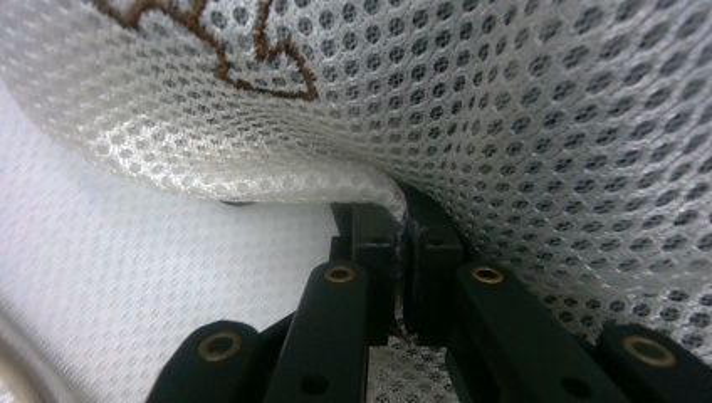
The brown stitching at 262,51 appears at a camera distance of 0.10 meters.
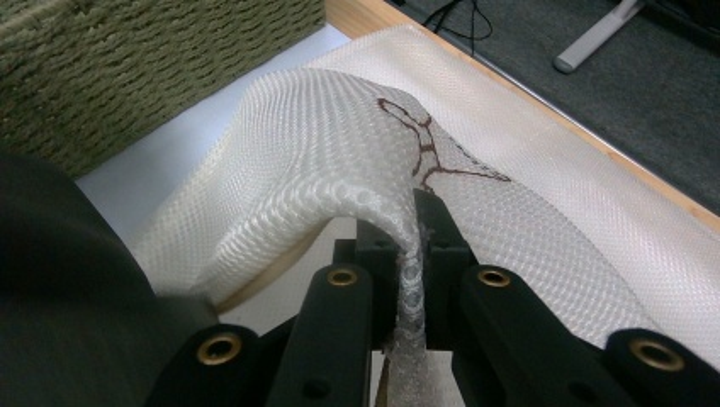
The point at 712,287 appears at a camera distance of 0.27 meters.
